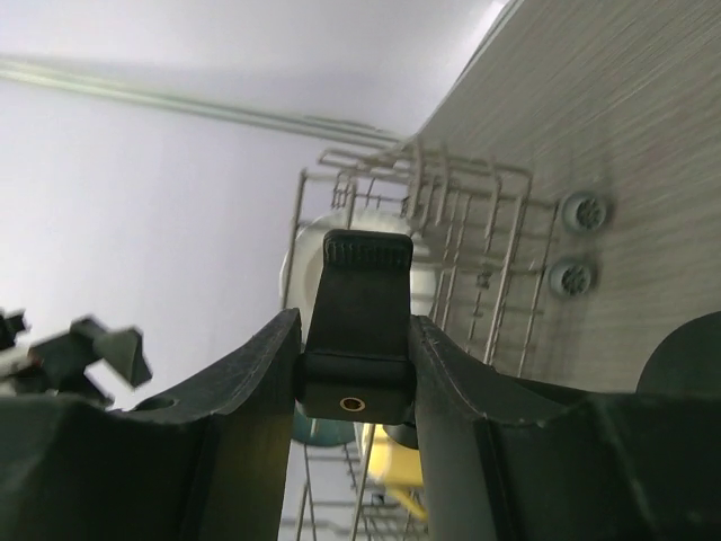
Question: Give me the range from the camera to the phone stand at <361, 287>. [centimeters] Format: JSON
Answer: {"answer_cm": 16.5}

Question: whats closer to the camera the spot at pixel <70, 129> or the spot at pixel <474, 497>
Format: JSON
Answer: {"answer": "spot at pixel <474, 497>"}

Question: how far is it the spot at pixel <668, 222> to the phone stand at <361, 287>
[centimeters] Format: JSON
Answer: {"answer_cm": 24.2}

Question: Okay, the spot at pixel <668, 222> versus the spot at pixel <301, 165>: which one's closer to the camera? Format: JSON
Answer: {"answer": "spot at pixel <668, 222>"}

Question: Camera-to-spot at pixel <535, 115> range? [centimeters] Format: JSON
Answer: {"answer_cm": 46.6}

